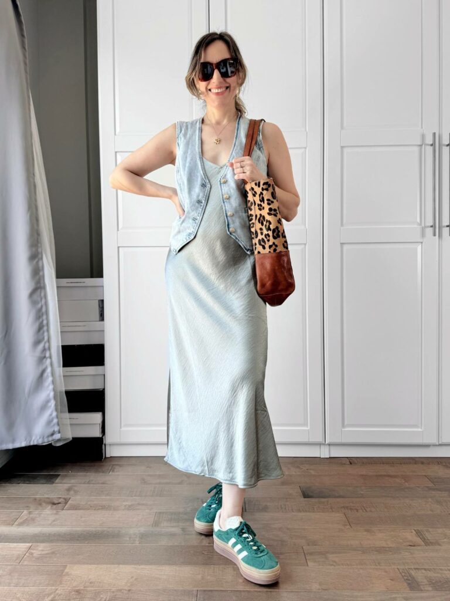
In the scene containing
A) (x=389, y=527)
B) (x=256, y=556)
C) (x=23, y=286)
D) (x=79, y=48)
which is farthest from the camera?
(x=79, y=48)

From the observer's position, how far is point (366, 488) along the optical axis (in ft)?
6.81

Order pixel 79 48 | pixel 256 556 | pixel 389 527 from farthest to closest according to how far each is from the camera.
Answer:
pixel 79 48 > pixel 389 527 > pixel 256 556

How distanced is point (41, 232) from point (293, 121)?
120 cm

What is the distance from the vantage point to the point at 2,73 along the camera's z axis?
6.80ft

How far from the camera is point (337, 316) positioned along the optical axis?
2.42m

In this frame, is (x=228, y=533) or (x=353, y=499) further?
(x=353, y=499)

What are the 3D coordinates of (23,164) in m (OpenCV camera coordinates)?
(-0.80, -0.54, 2.12)

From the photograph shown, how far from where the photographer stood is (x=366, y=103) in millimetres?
2383

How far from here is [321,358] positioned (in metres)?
2.44

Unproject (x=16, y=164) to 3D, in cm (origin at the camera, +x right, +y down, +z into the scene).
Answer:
(-82, -54, 212)

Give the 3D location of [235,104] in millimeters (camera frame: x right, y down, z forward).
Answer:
(34, -607, 1666)

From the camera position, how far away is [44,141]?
2.88m

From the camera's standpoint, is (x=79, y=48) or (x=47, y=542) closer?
(x=47, y=542)

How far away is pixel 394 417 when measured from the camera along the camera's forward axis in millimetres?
2434

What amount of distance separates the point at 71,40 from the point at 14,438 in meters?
2.06

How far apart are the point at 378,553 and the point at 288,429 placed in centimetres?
91

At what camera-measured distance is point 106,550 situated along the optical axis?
1596 millimetres

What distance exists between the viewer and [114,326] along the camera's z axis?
2455mm

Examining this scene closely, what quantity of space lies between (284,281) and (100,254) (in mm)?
1750

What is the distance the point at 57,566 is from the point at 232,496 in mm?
529

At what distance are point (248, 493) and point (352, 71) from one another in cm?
184

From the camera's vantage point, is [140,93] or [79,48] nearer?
[140,93]
